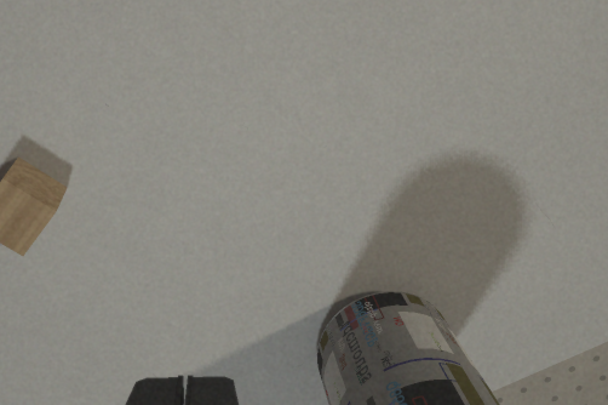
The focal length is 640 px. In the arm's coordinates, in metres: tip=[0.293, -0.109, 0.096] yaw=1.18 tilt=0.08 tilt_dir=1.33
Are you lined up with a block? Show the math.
Block: at (19, 206)
Going straight down, the gripper lands at: (187, 135)
Gap right in the image ≈ -0.053 m
Gap up in the image ≈ -0.015 m
Image right, in the arm's axes = (cos(yaw), sin(yaw)) = (cos(1.18), sin(1.18)) = (0.381, 0.925)
Image up, in the arm's axes = (-sin(yaw), cos(yaw)) = (-0.925, 0.381)
Move = gap right · image right + gap up · image up = -0.053 · (0.381, 0.925) + (-0.015) · (-0.925, 0.381) = (-0.006, -0.055) m
Goal = tip + move = (0.293, -0.109) + (-0.006, -0.055) = (0.287, -0.164) m
Distance to move = √((-0.006)² + (-0.055)²) = 0.055 m
Lined up (within 0.02 m)? 0.055 ≥ 0.02, so no
